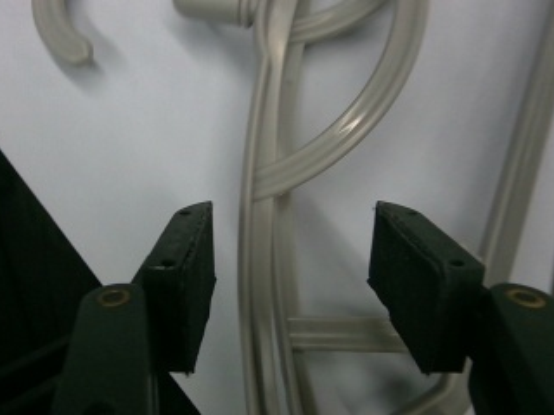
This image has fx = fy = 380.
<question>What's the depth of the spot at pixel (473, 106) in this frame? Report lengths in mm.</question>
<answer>142</answer>
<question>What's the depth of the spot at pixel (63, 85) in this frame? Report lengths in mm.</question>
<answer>137</answer>
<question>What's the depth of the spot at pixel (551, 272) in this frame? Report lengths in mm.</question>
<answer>137</answer>
